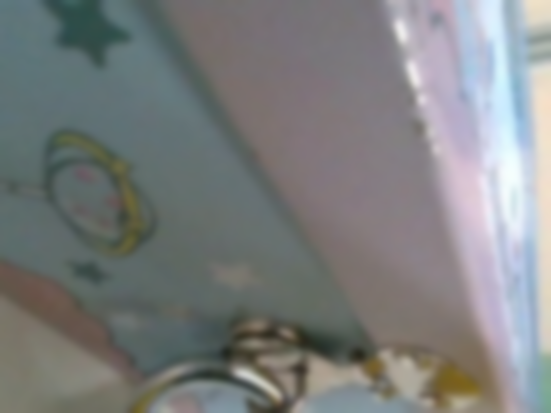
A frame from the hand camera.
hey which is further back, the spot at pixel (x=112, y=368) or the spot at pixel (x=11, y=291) spot at pixel (x=112, y=368)
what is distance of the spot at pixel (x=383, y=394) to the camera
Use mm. 99
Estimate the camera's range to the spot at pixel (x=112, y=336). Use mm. 99
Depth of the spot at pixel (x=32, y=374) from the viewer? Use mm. 95
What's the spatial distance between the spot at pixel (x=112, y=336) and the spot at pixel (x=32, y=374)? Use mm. 15
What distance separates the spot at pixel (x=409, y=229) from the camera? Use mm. 62
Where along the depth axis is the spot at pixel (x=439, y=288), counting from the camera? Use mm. 70
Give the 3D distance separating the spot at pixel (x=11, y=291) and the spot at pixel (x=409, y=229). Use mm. 65
